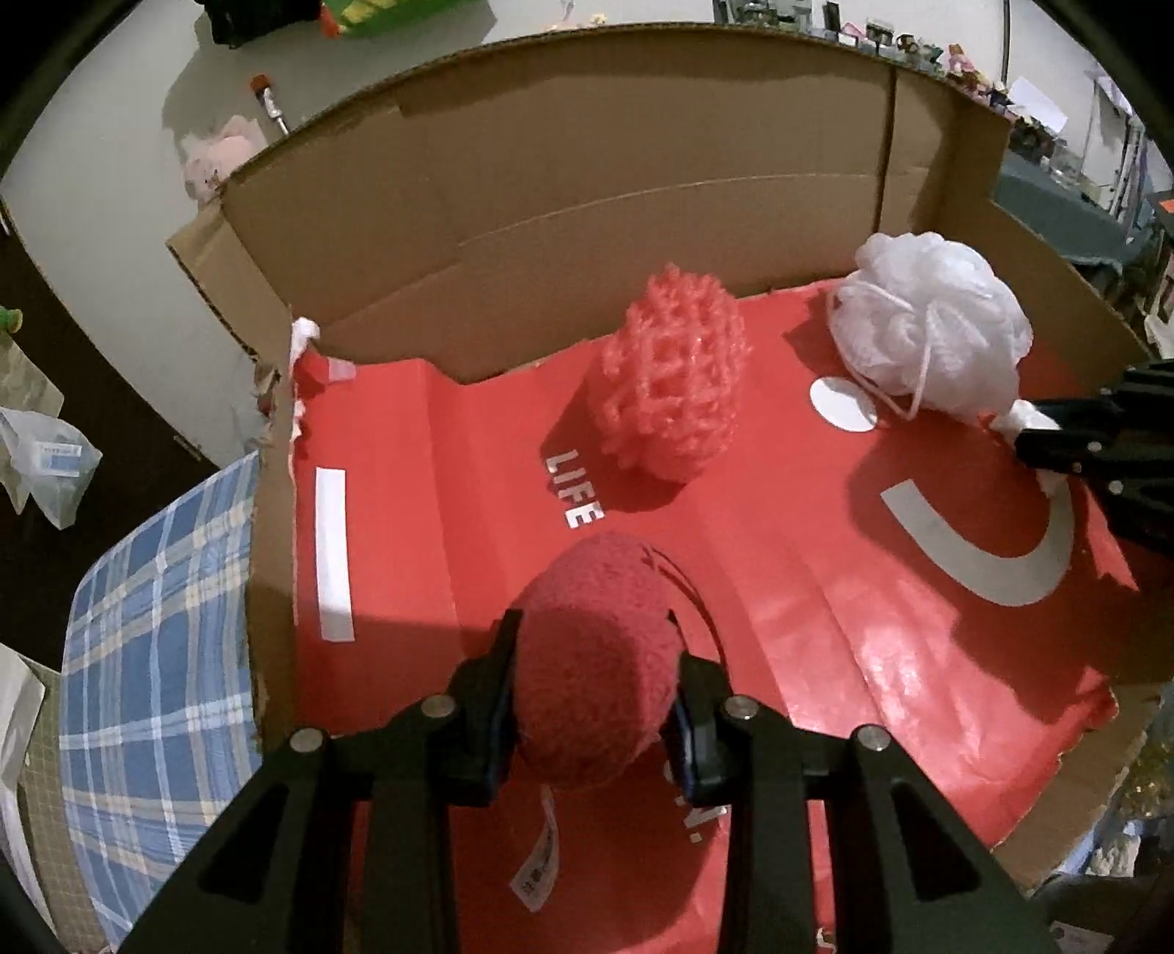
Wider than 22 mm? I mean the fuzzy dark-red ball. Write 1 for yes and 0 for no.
1
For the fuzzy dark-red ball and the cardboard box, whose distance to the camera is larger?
That would be the cardboard box.
